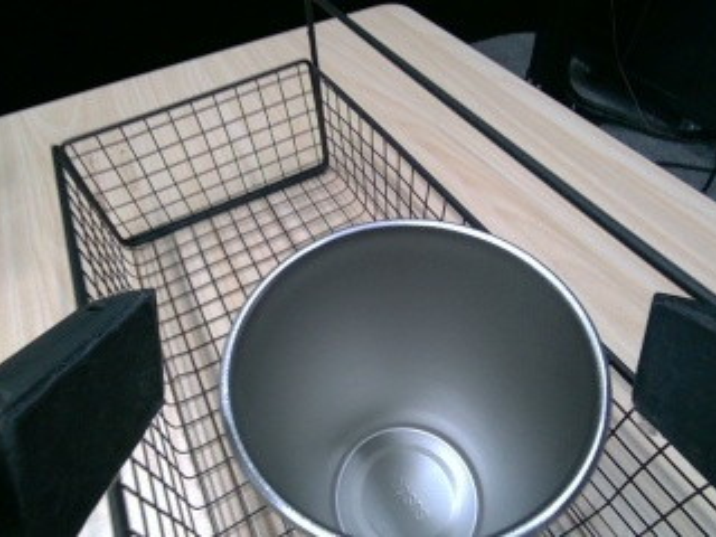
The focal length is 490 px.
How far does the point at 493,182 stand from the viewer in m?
0.321

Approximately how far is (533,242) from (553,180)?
150mm

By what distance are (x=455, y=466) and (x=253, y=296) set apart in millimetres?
123

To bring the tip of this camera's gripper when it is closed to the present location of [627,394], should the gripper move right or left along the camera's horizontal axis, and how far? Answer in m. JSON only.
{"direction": "right", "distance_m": 0.116}

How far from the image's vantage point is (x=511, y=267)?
0.429ft

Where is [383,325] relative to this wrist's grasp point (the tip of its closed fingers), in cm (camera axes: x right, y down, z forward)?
(0.2, 1.3, 5.8)

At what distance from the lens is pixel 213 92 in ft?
0.883

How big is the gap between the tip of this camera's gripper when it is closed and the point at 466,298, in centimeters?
4.9

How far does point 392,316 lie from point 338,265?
34 mm

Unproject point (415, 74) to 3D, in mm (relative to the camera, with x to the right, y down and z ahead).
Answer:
(22, -74, 185)

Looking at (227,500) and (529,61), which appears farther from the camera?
(529,61)

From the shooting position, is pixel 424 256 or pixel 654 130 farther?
pixel 654 130

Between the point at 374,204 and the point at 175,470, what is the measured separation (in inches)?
7.50

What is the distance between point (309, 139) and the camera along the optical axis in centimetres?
36.5

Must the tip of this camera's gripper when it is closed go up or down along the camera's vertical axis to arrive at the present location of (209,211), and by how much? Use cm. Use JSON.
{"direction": "up", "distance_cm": 4.4}

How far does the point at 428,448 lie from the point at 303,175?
198 mm

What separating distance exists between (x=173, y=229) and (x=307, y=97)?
17.1 centimetres

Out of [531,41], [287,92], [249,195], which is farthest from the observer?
[531,41]

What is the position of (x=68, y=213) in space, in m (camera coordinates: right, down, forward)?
(-0.125, -0.024, 0.206)

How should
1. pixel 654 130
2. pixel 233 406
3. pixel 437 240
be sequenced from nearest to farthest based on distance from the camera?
pixel 233 406
pixel 437 240
pixel 654 130

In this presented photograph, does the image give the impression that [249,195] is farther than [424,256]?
Yes

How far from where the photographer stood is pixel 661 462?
203 mm

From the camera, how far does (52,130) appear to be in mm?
401

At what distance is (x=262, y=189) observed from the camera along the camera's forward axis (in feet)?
1.067

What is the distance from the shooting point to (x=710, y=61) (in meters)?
1.281

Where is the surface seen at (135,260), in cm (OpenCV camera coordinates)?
(-13.7, -0.5, 29.6)

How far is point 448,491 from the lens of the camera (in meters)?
0.194
